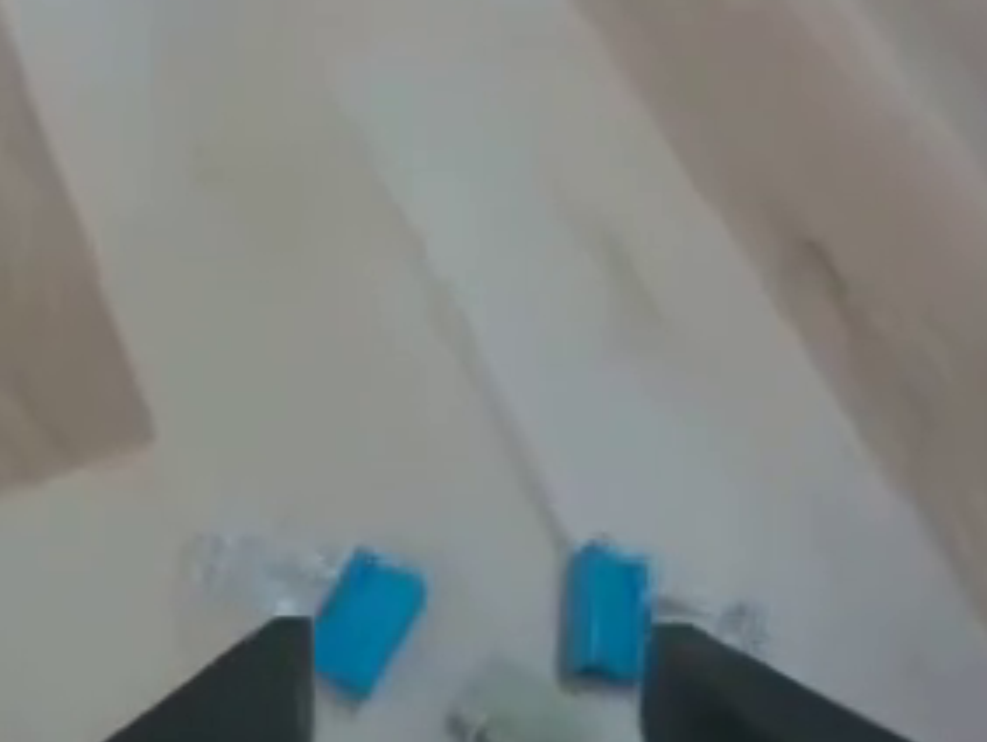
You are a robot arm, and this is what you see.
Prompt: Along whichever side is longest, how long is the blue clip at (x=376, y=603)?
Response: close to 0.016 meters

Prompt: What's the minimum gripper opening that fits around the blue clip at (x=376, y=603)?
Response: It measures about 0.010 meters.

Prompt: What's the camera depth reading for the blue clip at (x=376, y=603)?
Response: Close to 0.136 meters.

